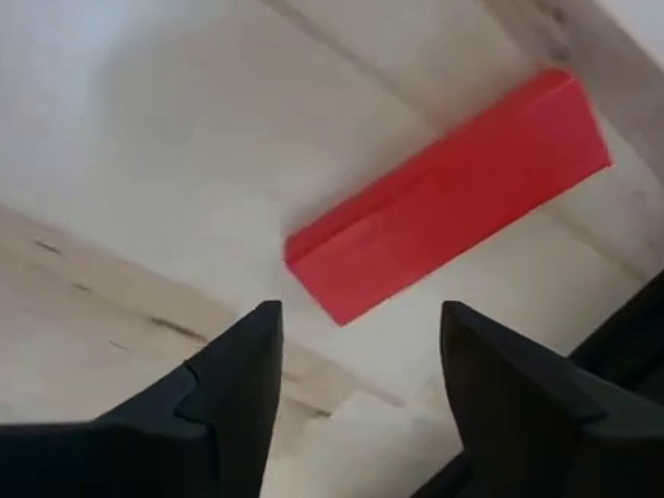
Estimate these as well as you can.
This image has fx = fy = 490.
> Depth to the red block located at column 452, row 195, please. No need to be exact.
~14 cm
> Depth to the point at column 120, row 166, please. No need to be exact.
~14 cm
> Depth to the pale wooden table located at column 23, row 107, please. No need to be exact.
~13 cm
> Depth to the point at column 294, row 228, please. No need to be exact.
~15 cm
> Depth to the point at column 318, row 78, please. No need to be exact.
~13 cm
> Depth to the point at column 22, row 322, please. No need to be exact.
~16 cm
